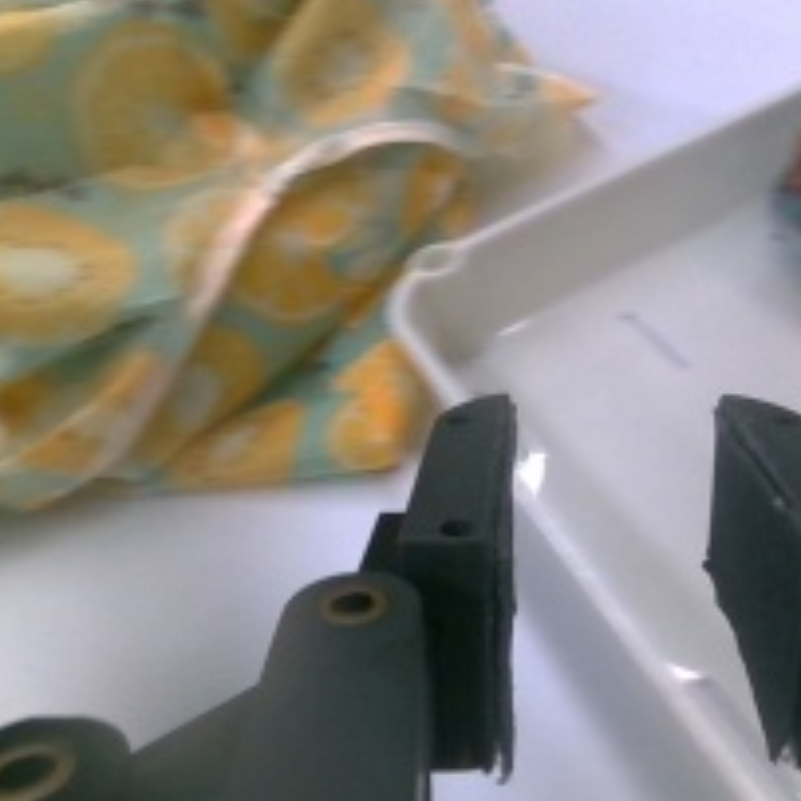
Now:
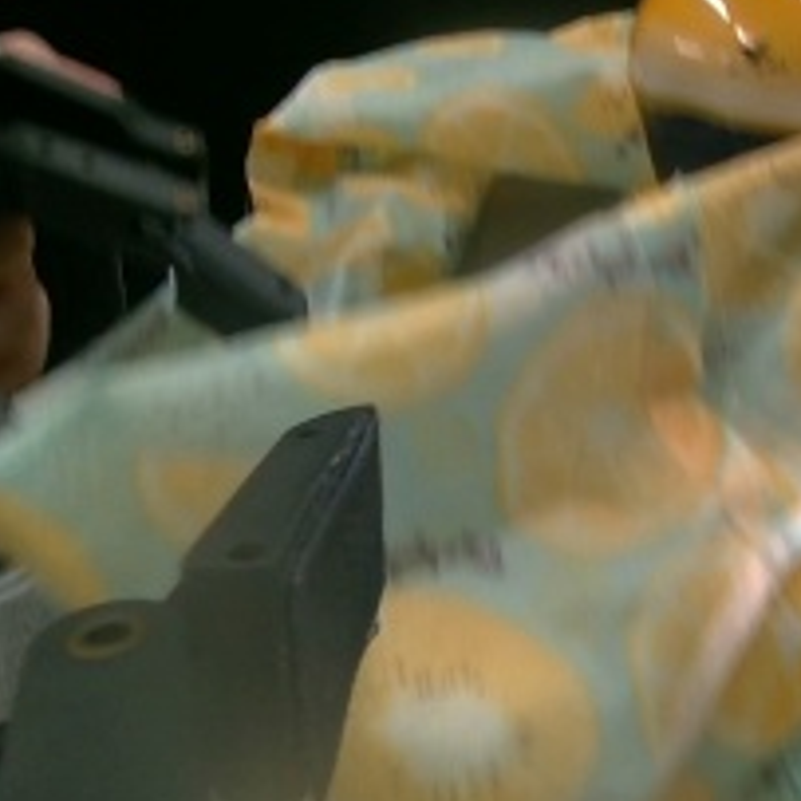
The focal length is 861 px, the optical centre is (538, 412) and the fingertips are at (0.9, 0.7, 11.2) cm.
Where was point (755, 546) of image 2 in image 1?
[250, 180]
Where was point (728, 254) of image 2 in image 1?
[232, 8]
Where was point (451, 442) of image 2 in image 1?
[33, 104]
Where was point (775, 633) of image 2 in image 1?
[276, 236]
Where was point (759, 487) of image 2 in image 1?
[261, 155]
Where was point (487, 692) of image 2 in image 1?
[63, 252]
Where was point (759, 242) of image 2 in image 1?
[259, 5]
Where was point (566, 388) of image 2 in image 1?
[118, 81]
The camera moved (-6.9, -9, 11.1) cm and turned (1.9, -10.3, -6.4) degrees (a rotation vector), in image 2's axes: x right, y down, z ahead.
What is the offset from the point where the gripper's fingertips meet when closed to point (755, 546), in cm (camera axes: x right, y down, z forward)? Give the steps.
In image 1: (250, 180)
Lens distortion: small
Corrected for the turn = (250, 180) rotated by (-1.9, 10.3, 6.4) degrees = (440, 198)
Disparity in y = 198 - 546 = -348 px
Pixels from centre = 198 - 412 = -214 px
Depth = (focal length × move down - pixels from centre × move ahead) / disparity = (861 × (-9) - (-214) × 11.1) / (-348) = (-7749 - (-2375.4)) / (-348) = -5373.6 / (-348) = 15.4 cm
Right of the camera = (x - centre x) × depth / focal length = (755 - 538) × 15.4 / 861 = 3.9 cm
Down from the camera = (y - centre y) × depth / focal length = (546 - 412) × 15.4 / 861 = 2.4 cm
Offset = (right, down, depth) - fingertips = (3.9, 2.4, 15.4) - (0.9, 0.7, 11.2) = (3.0, 1.7, 4.2) cm
Between the fingers? no
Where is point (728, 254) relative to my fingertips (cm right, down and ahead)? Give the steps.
In image 1: (232, 8)
Lens distortion: small
Corrected for the turn = (232, 8) rotated by (-1.9, 10.3, 6.4) degrees = (442, 37)
Disparity in x = 442 - 728 = -286 px
Pixels from centre = 442 - 538 = -96 px
Depth = (focal length × move right - pixels from centre × move ahead) / disparity = (861 × (-6.9) - (-96) × 11.1) / (-286) = (-5940.9 - (-1065.6)) / (-286) = -4875.3 / (-286) = 17.0 cm
Right of the camera = (x - centre x) × depth / focal length = (728 - 538) × 17.0 / 861 = 3.8 cm
Down from the camera = (y - centre y) × depth / focal length = (254 - 412) × 17.0 / 861 = -3.1 cm
Offset = (right, down, depth) - fingertips = (3.8, -3.1, 17.0) - (0.9, 0.7, 11.2) = (2.9, -3.8, 5.8) cm
Between the fingers? no
